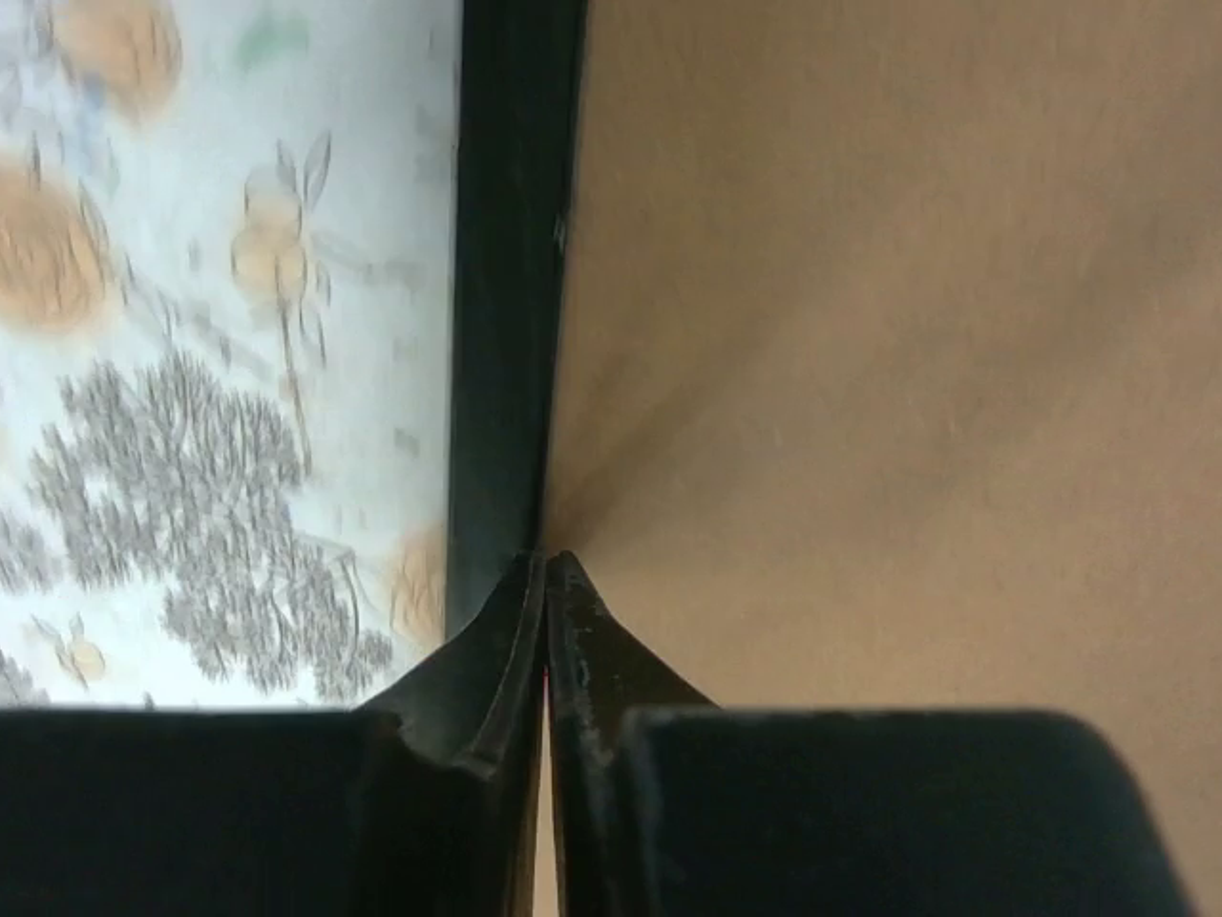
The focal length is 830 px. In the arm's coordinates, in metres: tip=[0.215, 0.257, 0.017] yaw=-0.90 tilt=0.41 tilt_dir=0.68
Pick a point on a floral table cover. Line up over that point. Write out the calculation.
Floral table cover: pixel (94, 201)
Spot straight below the gripper: (546, 529)
Offset right in the image ≈ -0.074 m
Offset up in the image ≈ 0.063 m
Image right, in the arm's axes = (cos(yaw), sin(yaw)) = (cos(-0.90), sin(-0.90)) = (0.622, -0.783)
Image up, in the arm's axes = (-sin(yaw), cos(yaw)) = (0.783, 0.622)
Move = offset right * image right + offset up * image up = -0.074 * (0.622, -0.783) + 0.063 * (0.783, 0.622) = (0.003, 0.097) m
Goal = tip + move = (0.215, 0.257) + (0.003, 0.097) = (0.218, 0.354) m
Length of the move = sqrt(0.003^2 + 0.097^2) = 0.097 m
Lined up before the move (within 0.02 m)? 0.097 >= 0.02, so no
